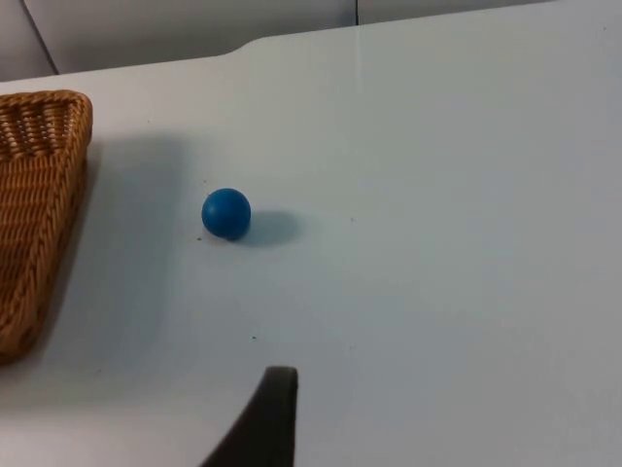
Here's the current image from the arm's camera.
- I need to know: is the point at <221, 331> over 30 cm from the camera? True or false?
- true
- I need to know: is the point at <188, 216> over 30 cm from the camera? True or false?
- true
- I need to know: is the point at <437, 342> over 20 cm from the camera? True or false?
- true
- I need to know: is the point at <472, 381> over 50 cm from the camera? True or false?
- false
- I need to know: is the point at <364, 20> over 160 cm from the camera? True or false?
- false
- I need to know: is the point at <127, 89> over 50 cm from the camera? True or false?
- true
